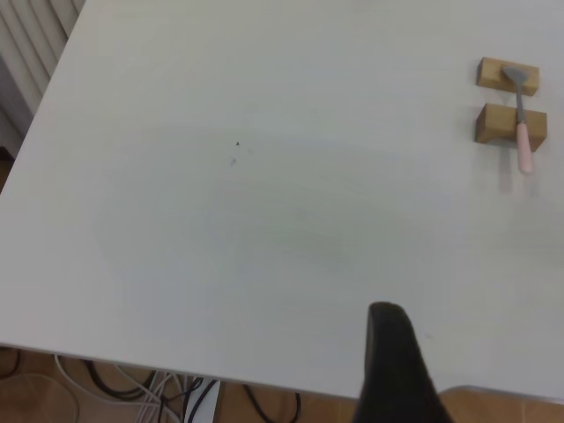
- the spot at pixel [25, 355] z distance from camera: 142.3 cm
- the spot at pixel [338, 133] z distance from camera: 57.1 cm
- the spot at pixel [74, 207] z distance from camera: 52.8 cm
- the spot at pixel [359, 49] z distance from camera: 62.4 cm
